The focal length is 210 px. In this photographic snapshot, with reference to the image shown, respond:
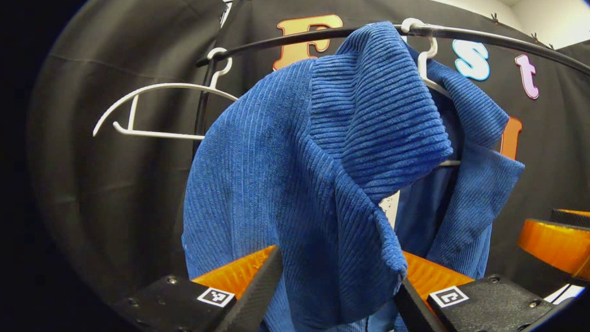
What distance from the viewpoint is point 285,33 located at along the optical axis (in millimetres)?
712

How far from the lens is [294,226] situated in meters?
0.143

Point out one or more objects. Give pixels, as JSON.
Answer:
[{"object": "black rail", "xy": [504, 41]}]

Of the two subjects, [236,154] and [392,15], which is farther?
[392,15]

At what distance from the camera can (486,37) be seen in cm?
11.6

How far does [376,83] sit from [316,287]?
176 mm

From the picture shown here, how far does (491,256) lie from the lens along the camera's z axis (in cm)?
55.5

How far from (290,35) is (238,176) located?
0.250 meters

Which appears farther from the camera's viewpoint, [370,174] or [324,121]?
[324,121]

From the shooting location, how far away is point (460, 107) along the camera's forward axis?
161 mm

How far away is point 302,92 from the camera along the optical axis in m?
0.136

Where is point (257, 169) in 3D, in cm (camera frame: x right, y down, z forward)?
(-2.6, 0.3, 14.1)

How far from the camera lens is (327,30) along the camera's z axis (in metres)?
0.220

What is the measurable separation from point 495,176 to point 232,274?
0.243 m

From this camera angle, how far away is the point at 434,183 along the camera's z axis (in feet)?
0.723

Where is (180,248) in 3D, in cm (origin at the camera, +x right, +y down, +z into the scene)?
(-51.4, 40.8, 73.2)

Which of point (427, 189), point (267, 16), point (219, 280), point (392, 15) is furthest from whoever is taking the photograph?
point (267, 16)

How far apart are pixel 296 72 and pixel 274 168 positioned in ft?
0.268
